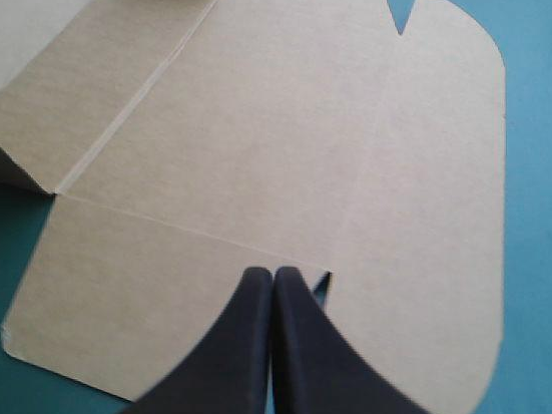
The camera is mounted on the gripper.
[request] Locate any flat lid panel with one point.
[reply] <279, 105>
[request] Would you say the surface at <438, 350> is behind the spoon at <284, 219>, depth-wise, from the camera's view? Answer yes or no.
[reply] I don't see the spoon anywhere in the frame.
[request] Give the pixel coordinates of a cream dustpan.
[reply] I don't see any cream dustpan in this image.
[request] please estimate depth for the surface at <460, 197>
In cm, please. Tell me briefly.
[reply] About 34.8 cm.
